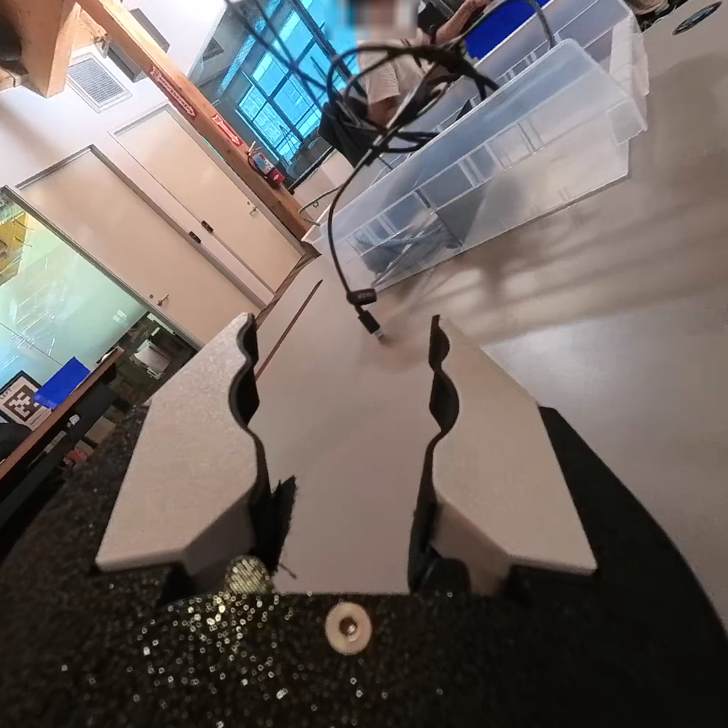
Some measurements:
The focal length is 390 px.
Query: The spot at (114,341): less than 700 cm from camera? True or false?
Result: true
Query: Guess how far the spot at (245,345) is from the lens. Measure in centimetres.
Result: approx. 11.2 cm
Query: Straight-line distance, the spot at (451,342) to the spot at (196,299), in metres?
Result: approx. 4.592 m
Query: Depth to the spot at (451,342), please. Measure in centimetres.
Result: approx. 11.6 cm
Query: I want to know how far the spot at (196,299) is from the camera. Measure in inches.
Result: approx. 166.8 in
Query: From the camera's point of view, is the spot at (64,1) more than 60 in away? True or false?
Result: true
